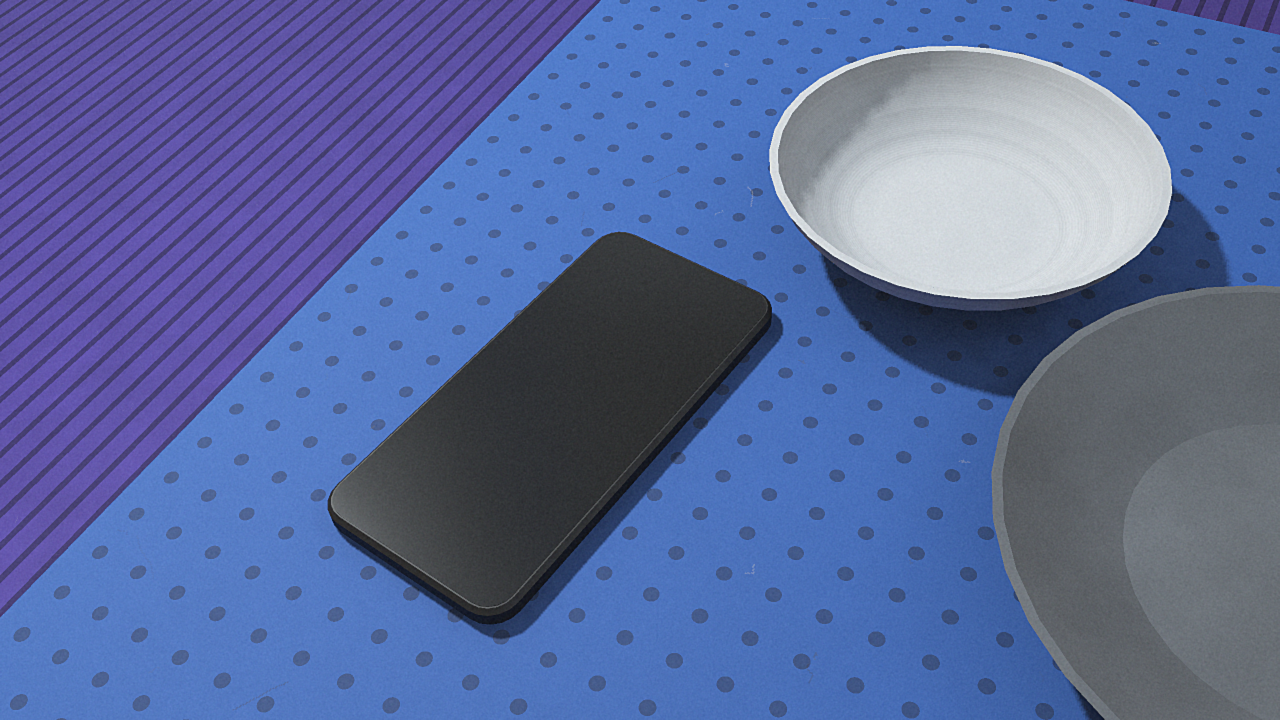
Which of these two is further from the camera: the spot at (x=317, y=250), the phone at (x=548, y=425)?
spot at (x=317, y=250)
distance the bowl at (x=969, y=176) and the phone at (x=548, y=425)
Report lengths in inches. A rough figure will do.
8
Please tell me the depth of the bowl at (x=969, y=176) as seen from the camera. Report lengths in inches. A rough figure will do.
19
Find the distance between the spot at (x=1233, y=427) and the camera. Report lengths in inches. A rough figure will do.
15
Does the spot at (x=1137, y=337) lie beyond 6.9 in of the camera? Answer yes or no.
yes
